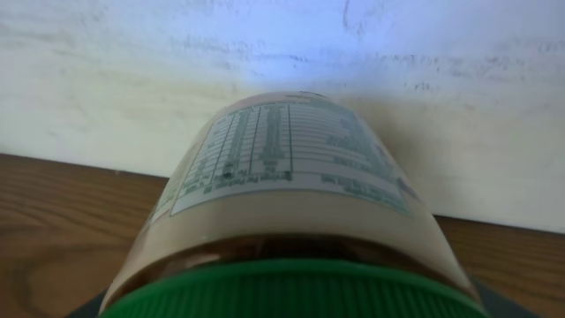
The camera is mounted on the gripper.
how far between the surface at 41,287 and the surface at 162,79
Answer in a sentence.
The straight-line distance between the surface at 41,287 and the surface at 162,79 is 0.188 m.

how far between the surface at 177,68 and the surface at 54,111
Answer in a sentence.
The straight-line distance between the surface at 177,68 and the surface at 54,111 is 0.127 m.

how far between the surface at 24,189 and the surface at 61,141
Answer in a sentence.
The straight-line distance between the surface at 24,189 and the surface at 61,141 is 0.073 m.

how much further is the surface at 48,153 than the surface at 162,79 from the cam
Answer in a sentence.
The front-to-back separation from the surface at 162,79 back to the surface at 48,153 is 0.088 m.

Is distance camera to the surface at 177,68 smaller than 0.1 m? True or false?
False

